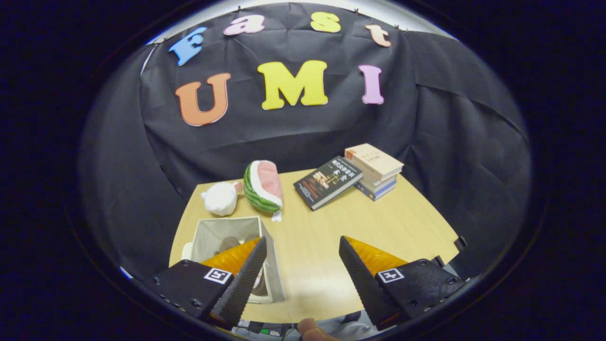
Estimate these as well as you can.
[request] Estimate depth: the watermelon-slice plush @ 262,185.
[reply] 21.6 inches
[request] How far away from the viewer does the storage box @ 227,237 sit?
[reply] 15.7 inches
[request] What depth does the camera see the white plush toy @ 220,197 at?
[reply] 20.5 inches
[request] How much is the distance from the white plush toy @ 220,197 to the watermelon-slice plush @ 262,185?
[reply] 7.4 inches
[request] Roughly how far is the bare wooden table @ 407,222 from the glossy dark book @ 328,182 in the actual scene?
[reply] 15.4 inches
[request] Depth reading at the glossy dark book @ 328,182?
[reply] 24.5 inches
[request] Tell me how far into the scene the point at 403,149 sits, measured from the camera.
[reply] 40.9 inches
